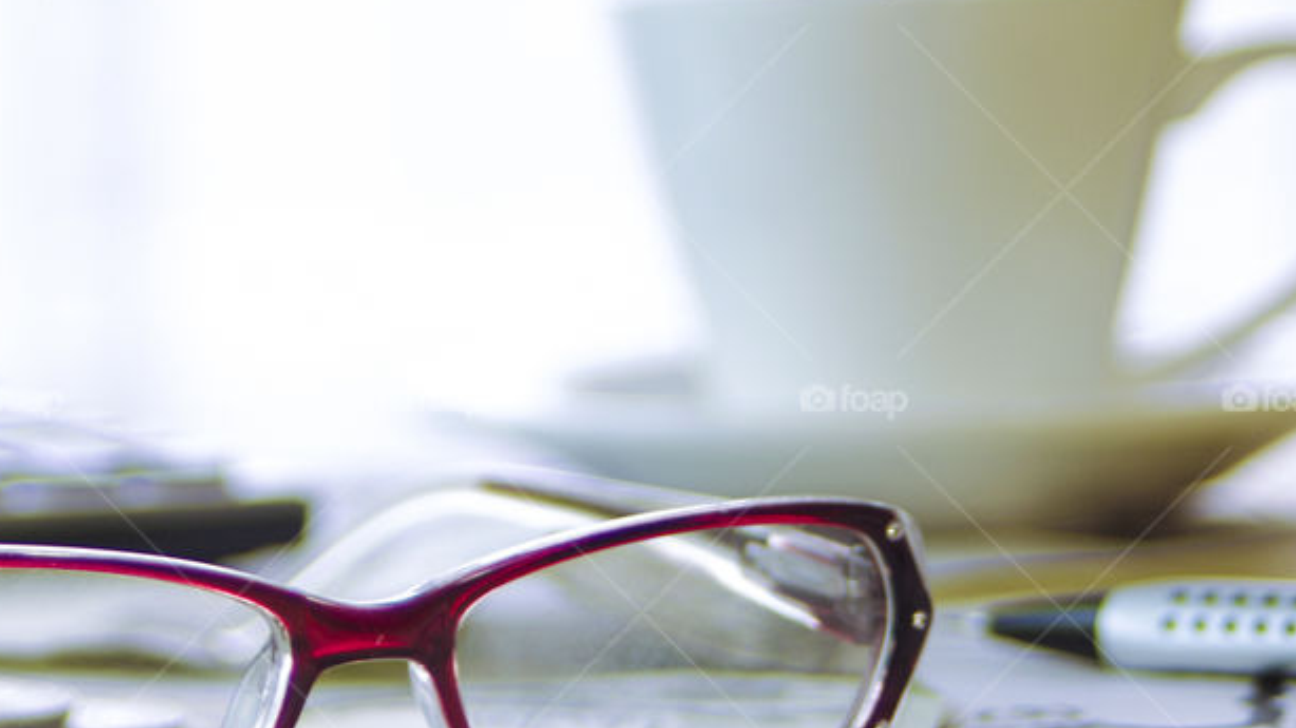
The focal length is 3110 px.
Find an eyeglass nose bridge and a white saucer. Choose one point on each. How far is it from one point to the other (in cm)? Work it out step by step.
Eyeglass nose bridge: at (372, 629), depth ~ 32.4 cm
White saucer: at (923, 450), depth ~ 44.3 cm
Difference across the image ~ 7.9 cm
Depth difference = 44.3 - 32.4 = 11.9 cm
Straight-line distance = sqrt(difference across the image**2 + depth difference**2) = sqrt(7.9**2 + 11.9**2) = 14.3 cm
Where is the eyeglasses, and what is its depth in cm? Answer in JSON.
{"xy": [233, 672], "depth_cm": 35.7}
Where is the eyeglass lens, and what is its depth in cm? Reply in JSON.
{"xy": [11, 705], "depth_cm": 34.3}
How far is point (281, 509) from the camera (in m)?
0.417
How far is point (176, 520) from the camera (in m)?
0.410
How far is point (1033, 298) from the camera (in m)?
0.475
